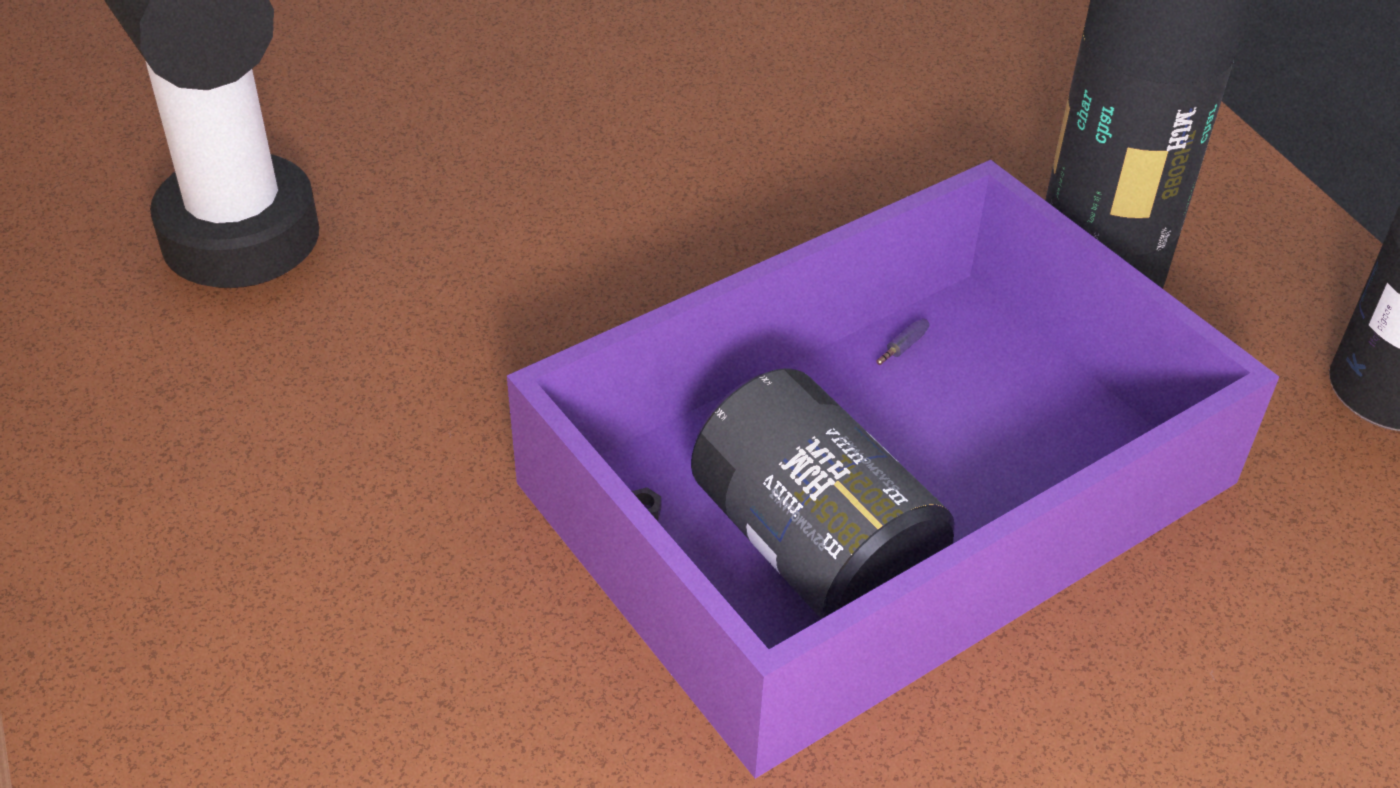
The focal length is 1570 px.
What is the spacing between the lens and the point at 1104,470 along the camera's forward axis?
27.20 inches

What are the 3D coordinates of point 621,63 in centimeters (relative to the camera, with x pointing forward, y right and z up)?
(103.9, -5.2, 21.9)

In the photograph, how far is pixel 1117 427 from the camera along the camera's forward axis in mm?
809

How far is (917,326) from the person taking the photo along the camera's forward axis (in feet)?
2.778

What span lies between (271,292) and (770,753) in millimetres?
401

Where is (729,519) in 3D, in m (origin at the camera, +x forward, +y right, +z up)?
(0.760, 0.014, -0.061)

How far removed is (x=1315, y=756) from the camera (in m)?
0.678

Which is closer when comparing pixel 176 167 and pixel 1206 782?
pixel 1206 782

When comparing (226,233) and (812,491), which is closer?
(812,491)

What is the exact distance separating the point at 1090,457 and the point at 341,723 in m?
0.387

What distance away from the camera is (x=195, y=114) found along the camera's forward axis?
0.809 meters

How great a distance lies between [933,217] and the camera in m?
0.833

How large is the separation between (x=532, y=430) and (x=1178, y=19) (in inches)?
14.26

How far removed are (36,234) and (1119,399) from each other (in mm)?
615

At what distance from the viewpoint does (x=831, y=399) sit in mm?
731

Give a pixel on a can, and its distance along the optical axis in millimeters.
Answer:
(815, 490), 683 millimeters

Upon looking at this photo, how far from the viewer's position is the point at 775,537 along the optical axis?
27.30 inches
